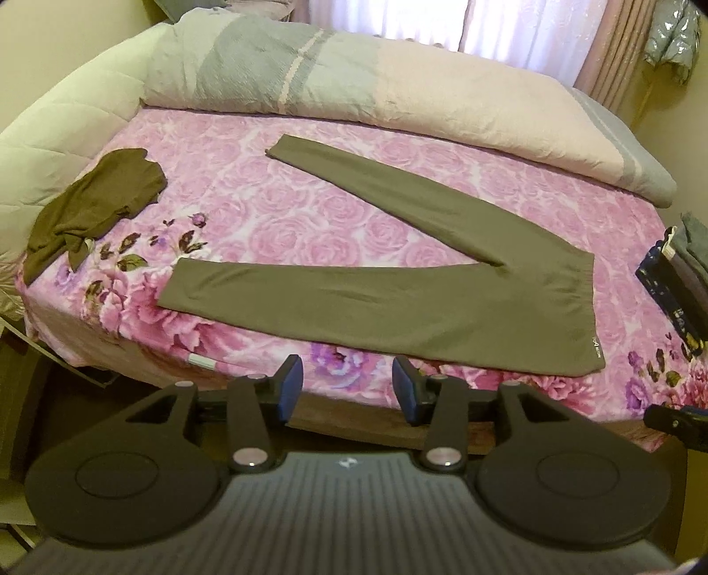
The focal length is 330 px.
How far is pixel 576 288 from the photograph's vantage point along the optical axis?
596mm

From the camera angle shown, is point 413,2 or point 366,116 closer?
point 366,116

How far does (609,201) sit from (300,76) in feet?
3.495

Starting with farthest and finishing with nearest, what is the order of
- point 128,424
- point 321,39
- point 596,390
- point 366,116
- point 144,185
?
1. point 321,39
2. point 366,116
3. point 144,185
4. point 596,390
5. point 128,424

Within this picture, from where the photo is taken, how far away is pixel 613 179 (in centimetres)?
80.6

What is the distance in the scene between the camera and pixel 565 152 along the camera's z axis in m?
0.795

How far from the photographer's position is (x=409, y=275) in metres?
0.595

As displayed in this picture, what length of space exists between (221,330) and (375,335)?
0.252 meters

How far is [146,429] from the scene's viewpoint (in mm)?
62

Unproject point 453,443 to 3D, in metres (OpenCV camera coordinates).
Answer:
(0.023, 0.036, 0.064)

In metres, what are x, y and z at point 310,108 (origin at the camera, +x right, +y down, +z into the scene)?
(-0.107, -0.503, 0.854)

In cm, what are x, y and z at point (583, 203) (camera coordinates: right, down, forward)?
(70.3, -23.5, 77.7)

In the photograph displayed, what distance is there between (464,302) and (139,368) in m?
0.665

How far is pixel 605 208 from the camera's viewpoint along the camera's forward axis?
2.565ft

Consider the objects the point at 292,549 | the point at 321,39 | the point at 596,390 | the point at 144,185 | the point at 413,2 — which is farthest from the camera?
the point at 413,2

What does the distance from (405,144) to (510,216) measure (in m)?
0.345

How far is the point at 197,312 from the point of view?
52.0cm

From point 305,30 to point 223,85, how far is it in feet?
1.761

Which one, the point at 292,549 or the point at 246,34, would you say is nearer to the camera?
the point at 292,549

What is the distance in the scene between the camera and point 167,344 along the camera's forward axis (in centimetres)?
49.2

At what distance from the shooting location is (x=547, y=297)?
577 millimetres

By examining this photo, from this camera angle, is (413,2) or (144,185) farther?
(413,2)

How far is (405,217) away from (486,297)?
0.788ft
